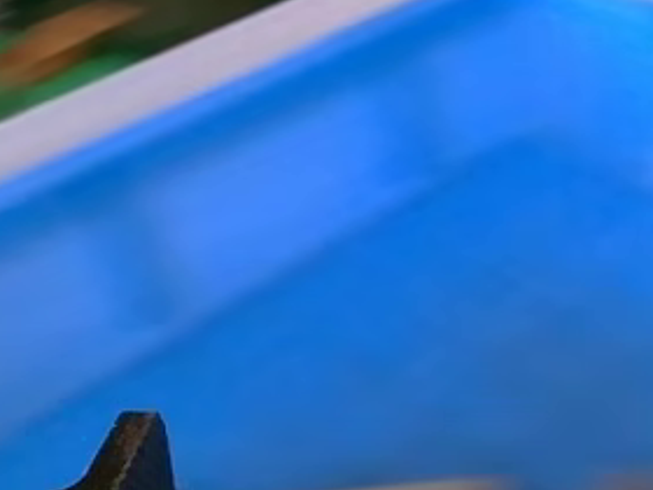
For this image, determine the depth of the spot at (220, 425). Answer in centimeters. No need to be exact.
The depth is 37 cm.
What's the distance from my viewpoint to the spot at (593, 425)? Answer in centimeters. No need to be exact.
About 33 cm.
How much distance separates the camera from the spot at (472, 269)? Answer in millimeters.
410 mm or so.
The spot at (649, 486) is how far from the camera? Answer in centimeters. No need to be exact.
Close to 30 cm.
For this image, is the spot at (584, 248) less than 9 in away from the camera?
no
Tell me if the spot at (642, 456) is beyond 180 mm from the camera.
yes
